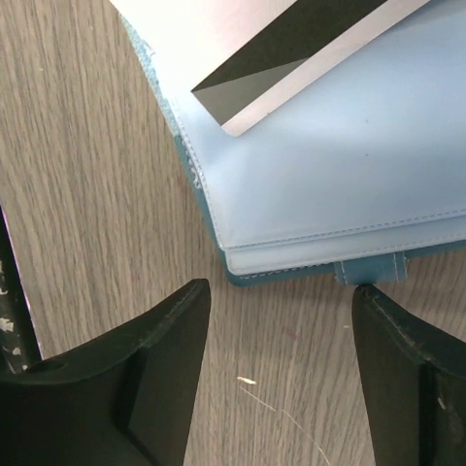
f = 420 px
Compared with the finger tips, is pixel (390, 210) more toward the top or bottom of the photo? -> top
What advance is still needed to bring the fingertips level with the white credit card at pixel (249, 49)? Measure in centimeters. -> 2.2 cm
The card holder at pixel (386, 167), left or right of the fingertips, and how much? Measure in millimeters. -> right: 30 mm
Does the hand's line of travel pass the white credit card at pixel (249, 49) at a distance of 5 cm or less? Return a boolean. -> false
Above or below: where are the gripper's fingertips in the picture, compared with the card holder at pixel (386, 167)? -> below
